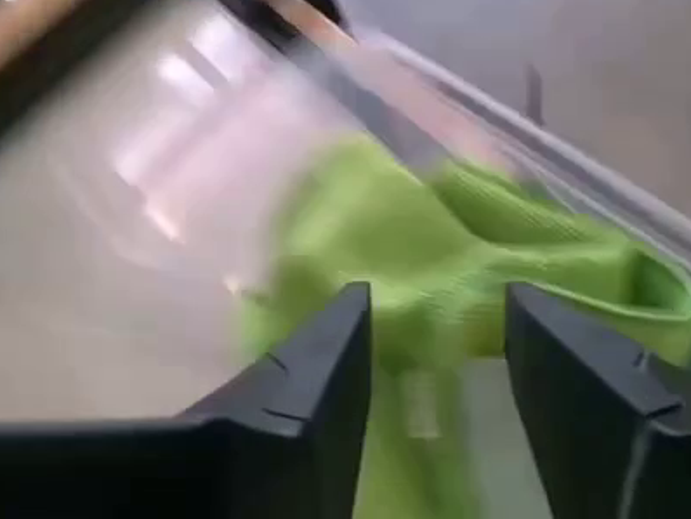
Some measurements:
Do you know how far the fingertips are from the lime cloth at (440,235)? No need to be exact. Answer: approx 9 centimetres
